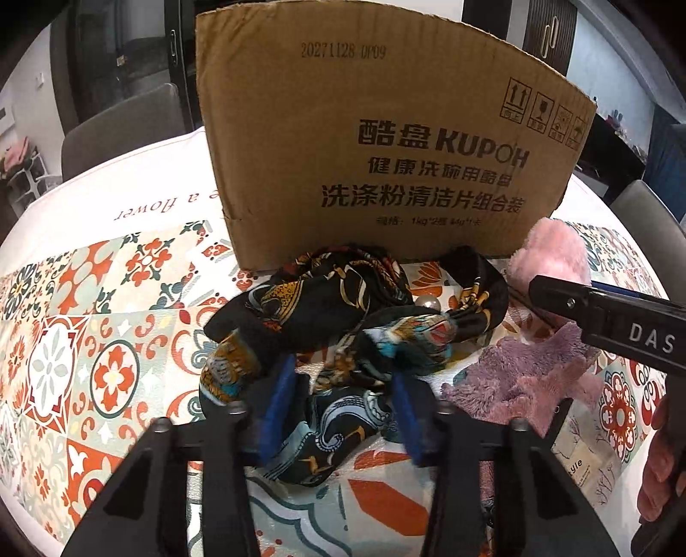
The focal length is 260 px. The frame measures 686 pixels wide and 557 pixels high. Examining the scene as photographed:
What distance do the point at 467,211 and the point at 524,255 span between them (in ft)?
0.151

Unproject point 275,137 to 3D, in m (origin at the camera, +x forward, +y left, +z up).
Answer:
(0.094, 0.027, 0.064)

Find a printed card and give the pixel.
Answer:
(578, 467)

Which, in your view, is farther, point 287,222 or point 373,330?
point 287,222

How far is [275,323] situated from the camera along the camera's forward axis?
0.103 meters

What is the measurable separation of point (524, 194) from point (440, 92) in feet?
0.309

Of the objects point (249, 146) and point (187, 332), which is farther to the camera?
point (187, 332)

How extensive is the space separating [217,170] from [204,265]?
0.291 feet

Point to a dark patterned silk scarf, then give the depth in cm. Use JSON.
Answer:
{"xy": [335, 309], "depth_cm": 10.8}

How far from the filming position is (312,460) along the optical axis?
80 millimetres

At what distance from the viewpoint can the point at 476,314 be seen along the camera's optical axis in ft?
0.407

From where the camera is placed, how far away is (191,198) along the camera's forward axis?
0.736ft

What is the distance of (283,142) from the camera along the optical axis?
0.097 meters

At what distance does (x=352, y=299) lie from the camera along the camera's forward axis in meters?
0.114

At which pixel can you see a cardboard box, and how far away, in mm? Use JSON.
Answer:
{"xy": [386, 142], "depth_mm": 103}

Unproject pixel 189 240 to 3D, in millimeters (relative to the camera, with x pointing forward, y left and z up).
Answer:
(187, 122, 42)

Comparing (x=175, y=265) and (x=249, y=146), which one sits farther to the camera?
(x=175, y=265)

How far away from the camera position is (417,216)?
0.465ft

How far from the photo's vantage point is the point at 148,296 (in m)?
0.152

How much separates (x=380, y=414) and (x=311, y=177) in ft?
0.352
